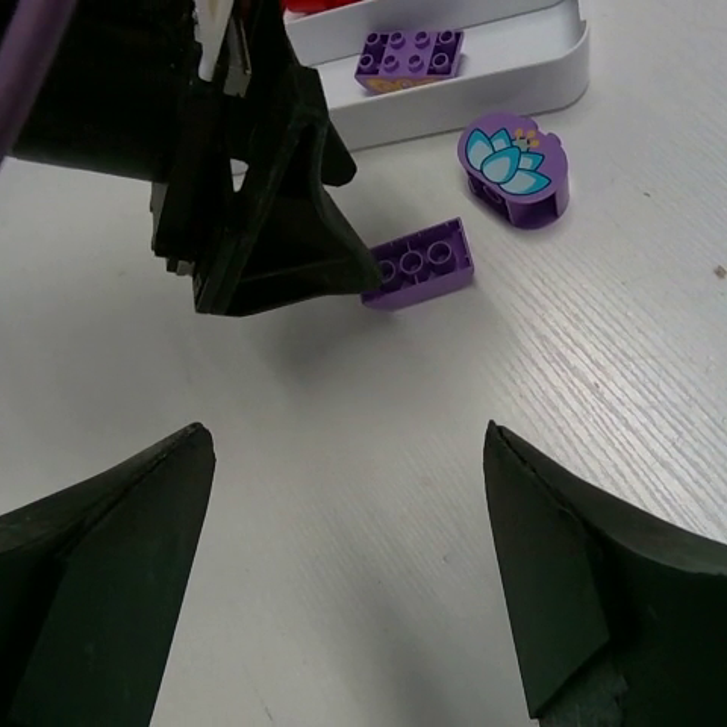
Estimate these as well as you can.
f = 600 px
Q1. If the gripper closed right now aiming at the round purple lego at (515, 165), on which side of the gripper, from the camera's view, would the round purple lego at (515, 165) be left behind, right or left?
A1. right

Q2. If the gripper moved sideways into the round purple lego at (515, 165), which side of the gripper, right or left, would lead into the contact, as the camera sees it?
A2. right

